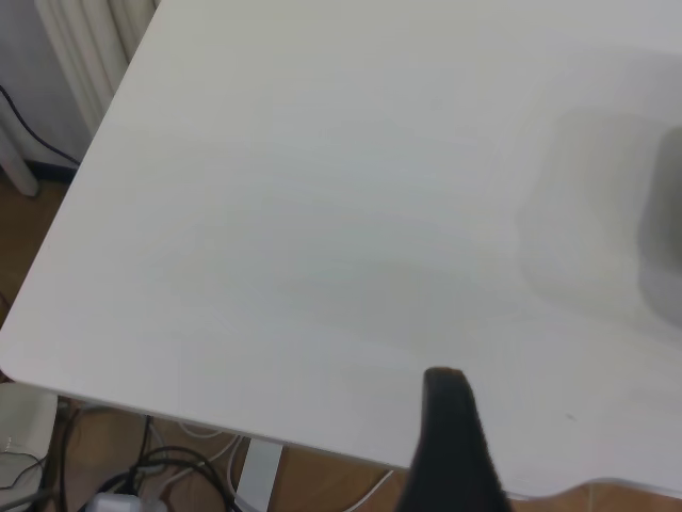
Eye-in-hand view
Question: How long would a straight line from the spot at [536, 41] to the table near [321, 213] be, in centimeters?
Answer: 28.4

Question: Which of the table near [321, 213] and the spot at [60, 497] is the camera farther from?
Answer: spot at [60, 497]

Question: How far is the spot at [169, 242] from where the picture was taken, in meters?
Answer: 0.525

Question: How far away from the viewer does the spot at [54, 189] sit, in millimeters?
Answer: 1454

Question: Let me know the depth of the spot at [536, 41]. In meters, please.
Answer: 0.636

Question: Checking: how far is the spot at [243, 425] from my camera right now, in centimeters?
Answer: 46.1

